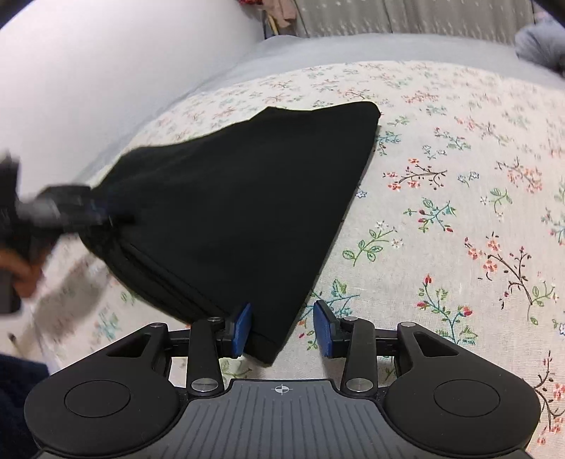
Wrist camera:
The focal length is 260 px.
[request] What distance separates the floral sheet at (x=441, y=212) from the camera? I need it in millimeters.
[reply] approx. 169 millimeters
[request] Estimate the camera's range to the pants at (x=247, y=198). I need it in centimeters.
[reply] approx. 21.0 centimeters
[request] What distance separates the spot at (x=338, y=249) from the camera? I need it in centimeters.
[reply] approx. 17.7 centimeters
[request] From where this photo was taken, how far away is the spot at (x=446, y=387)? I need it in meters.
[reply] approx. 0.050 meters
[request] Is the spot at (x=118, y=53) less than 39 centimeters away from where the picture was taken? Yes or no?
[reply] no
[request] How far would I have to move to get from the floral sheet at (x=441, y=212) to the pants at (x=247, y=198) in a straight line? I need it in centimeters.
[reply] approx. 15.2 centimeters
